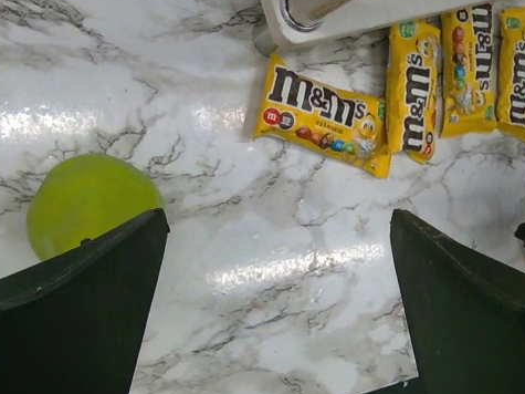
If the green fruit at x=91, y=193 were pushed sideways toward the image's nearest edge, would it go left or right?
Left
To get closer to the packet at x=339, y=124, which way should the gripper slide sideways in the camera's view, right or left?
Right
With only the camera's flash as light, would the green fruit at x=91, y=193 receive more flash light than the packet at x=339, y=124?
Yes
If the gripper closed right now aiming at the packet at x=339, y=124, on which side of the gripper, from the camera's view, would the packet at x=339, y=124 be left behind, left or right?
Right
